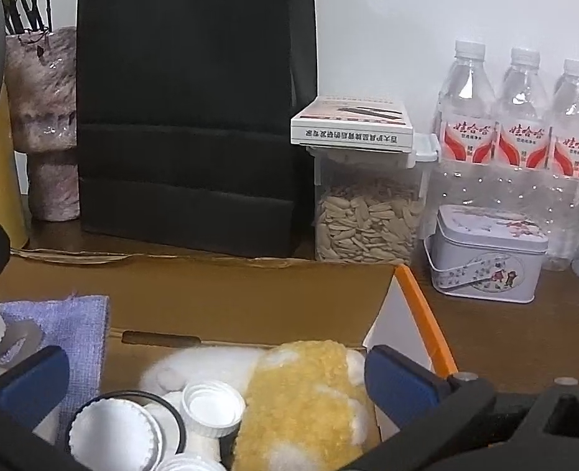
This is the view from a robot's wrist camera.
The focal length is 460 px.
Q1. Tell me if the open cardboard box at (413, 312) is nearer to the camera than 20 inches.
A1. yes

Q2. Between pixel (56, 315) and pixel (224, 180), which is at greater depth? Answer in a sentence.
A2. Depth comparison of pixel (56, 315) and pixel (224, 180): the farther is pixel (224, 180).

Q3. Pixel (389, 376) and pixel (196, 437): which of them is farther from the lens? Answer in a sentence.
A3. Given pixel (389, 376) and pixel (196, 437), the farther one from the lens is pixel (196, 437).

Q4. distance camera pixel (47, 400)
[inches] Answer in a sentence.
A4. The camera is separated from pixel (47, 400) by 4 inches.

